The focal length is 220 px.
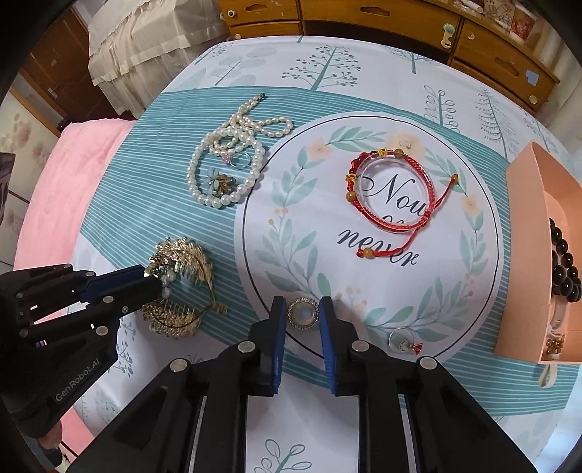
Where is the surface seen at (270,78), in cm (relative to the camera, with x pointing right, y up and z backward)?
(-3.4, 19.2, -19.5)

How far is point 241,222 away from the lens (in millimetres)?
151

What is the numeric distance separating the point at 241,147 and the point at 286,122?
43 millimetres

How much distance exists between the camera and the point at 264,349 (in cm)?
7.8

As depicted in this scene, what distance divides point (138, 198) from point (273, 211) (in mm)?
145

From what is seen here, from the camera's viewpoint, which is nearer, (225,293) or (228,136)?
(225,293)

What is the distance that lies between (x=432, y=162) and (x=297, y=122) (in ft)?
0.38

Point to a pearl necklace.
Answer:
[226,163]

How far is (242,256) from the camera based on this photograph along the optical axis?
144 millimetres

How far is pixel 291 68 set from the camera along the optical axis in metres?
0.20

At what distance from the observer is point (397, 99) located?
0.17 m

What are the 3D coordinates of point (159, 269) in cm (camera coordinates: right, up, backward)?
(-10.4, -1.5, -14.2)

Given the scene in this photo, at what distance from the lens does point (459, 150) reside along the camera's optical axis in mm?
145

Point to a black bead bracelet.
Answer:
(563, 265)

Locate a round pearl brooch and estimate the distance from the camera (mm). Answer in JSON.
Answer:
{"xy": [302, 313], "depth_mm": 130}

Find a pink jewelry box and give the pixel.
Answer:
(538,254)

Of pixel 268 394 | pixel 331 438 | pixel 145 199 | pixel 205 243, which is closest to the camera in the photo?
pixel 268 394

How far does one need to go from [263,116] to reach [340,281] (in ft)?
0.52

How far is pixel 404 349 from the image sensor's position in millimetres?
116

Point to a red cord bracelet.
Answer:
[394,196]

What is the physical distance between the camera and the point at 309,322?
128 millimetres

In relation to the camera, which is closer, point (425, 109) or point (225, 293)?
point (225, 293)
